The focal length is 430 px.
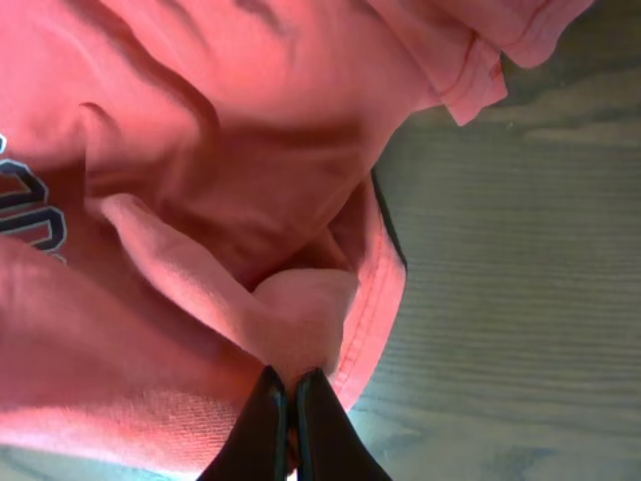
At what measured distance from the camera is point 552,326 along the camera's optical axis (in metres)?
0.251

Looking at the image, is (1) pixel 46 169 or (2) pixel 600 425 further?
(2) pixel 600 425

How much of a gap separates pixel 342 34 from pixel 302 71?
0.024 metres

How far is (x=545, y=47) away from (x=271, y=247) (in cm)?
15.9

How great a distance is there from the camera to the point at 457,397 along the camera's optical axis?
0.262 m

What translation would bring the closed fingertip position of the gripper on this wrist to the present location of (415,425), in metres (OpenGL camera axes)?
(0.065, -0.077, -0.172)

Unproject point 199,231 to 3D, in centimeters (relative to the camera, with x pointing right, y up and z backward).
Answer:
(-6.0, 0.4, -21.1)

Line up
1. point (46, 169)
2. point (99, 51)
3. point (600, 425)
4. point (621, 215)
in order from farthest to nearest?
point (600, 425)
point (621, 215)
point (46, 169)
point (99, 51)

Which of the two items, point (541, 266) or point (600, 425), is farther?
point (600, 425)

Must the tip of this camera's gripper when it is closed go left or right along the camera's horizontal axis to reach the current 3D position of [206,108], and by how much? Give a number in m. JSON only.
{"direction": "left", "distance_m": 0.047}

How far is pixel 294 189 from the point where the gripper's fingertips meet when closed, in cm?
13.1

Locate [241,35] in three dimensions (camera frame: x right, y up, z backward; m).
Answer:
(-0.035, 0.091, -0.189)

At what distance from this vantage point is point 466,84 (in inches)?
8.07

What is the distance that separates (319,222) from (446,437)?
158mm

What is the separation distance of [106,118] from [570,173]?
23.6cm

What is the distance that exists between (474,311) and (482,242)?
40 mm

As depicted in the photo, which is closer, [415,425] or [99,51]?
[99,51]

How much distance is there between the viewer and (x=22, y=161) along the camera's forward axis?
21.1cm

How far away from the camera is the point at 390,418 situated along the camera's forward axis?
26.5 cm

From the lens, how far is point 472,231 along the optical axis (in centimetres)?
24.0

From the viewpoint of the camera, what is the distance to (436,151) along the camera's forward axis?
0.230 metres

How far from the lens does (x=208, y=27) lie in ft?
0.620

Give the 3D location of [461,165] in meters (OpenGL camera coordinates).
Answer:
(0.073, 0.039, -0.232)

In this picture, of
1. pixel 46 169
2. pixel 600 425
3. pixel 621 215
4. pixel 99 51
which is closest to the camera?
pixel 99 51

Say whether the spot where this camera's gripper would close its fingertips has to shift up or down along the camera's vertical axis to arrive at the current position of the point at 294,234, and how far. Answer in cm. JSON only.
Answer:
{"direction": "up", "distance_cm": 3.7}

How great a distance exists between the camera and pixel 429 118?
22.7 cm

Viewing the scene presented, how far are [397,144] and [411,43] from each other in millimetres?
52
